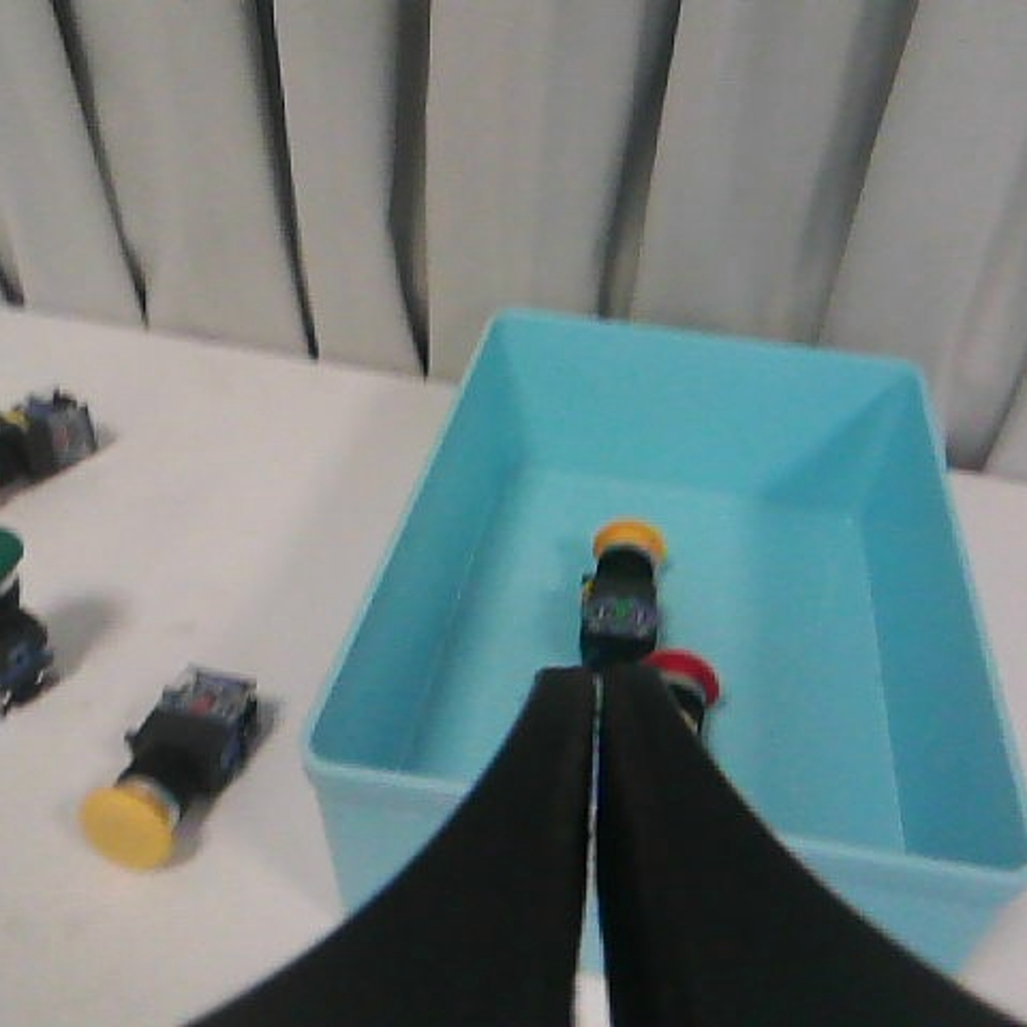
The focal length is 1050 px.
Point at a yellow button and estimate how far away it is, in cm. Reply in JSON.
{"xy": [125, 818], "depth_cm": 40.2}
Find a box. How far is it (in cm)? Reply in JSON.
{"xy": [786, 469], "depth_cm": 60.4}
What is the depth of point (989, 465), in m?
0.668
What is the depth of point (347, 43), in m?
0.556
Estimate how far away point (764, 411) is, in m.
0.584
